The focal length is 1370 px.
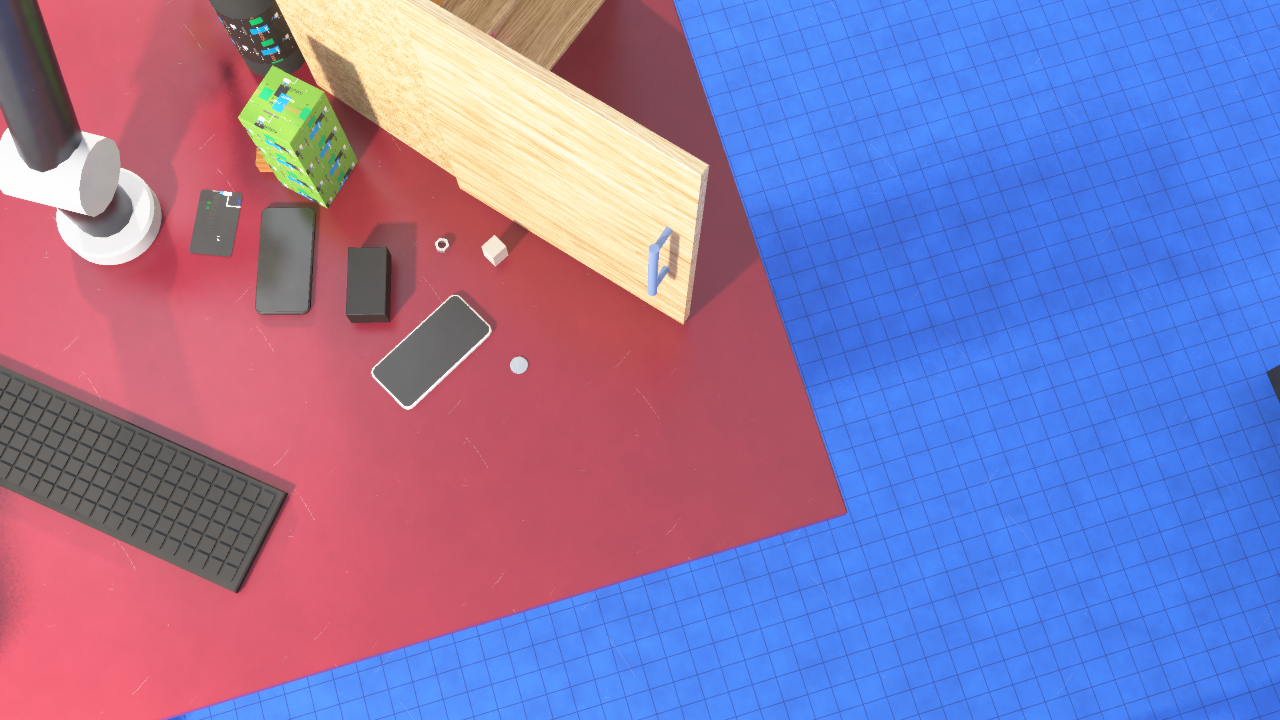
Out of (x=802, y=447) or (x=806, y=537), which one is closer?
(x=802, y=447)

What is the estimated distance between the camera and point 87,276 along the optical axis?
1713 millimetres

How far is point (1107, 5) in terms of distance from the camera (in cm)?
272.1

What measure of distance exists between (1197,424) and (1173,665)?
0.440 m

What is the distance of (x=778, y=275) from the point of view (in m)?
2.572

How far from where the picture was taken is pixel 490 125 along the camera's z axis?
145.7 cm

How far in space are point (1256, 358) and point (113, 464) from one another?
199.3 centimetres

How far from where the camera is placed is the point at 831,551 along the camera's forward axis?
2438 mm

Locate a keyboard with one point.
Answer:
(132,482)

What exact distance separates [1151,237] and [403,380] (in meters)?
1.584

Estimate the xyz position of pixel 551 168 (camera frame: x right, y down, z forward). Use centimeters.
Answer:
(-9.5, -20.5, 146.4)

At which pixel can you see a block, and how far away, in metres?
[494, 250], 1.689 metres

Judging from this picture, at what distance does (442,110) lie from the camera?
1507mm

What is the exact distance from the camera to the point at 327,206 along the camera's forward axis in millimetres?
1732

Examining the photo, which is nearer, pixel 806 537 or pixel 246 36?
pixel 246 36

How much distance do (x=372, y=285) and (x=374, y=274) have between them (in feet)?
0.047

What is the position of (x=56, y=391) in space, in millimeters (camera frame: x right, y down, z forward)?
(-709, 38, 1660)

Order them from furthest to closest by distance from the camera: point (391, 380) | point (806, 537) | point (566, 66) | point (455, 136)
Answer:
point (806, 537)
point (566, 66)
point (391, 380)
point (455, 136)

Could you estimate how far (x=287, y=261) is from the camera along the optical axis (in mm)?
1711
